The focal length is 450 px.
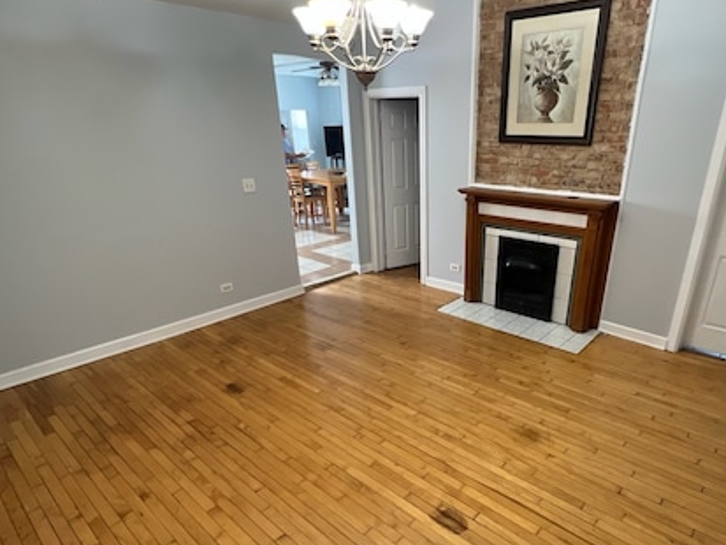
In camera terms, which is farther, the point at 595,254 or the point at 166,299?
the point at 166,299

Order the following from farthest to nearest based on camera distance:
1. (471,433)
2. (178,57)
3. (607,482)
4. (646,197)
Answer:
(178,57) > (646,197) > (471,433) > (607,482)

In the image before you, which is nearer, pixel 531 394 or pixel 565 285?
pixel 531 394

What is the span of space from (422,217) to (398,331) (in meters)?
1.48

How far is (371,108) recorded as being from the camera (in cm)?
521

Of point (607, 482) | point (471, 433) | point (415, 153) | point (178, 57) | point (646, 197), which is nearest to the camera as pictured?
point (607, 482)

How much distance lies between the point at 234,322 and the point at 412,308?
172cm

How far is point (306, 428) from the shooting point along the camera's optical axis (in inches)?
109

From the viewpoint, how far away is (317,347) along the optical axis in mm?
3839

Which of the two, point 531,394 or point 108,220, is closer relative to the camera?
point 531,394

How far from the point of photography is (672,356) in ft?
10.7

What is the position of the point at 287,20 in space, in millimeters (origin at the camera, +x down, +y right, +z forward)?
(-2126, -591, 4271)

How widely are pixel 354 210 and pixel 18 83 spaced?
3010 millimetres

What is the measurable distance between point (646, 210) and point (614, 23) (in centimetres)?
136

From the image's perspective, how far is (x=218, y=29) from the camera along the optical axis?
4064mm

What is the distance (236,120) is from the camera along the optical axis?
4.27 m

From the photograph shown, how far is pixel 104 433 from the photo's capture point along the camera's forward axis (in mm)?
2906

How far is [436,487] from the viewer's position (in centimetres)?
219

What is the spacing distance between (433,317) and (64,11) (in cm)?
346

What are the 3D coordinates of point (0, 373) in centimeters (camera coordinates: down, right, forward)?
(75, -252, 348)

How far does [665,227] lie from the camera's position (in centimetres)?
321

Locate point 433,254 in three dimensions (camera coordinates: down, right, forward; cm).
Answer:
(-18, 83, 499)

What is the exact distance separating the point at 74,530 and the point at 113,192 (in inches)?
96.5
